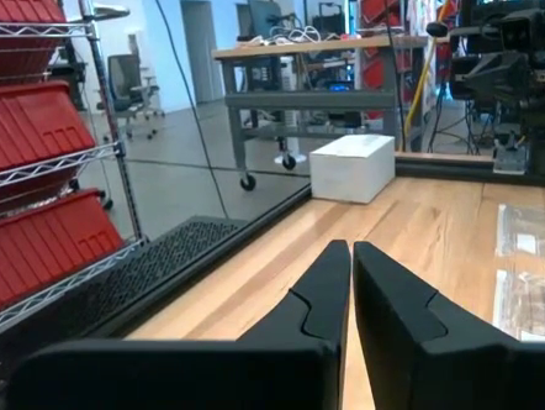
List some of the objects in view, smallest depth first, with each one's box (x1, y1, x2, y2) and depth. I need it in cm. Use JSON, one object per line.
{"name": "white cardboard box", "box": [309, 135, 395, 204], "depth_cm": 64.2}
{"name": "black office chair", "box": [107, 54, 159, 140], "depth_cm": 499.7}

